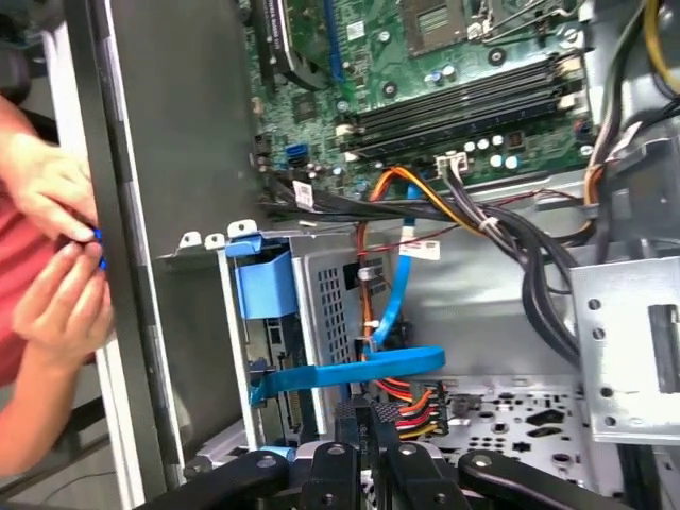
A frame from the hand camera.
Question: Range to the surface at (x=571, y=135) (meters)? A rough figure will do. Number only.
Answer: 0.26

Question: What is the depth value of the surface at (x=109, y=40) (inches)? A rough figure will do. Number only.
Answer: 9

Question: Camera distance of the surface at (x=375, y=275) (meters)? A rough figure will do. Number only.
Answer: 0.28

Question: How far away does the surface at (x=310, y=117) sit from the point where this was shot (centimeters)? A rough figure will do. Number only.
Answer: 34

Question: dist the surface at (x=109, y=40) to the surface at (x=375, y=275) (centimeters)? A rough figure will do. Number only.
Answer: 20

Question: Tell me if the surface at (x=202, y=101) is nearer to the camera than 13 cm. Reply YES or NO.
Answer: NO

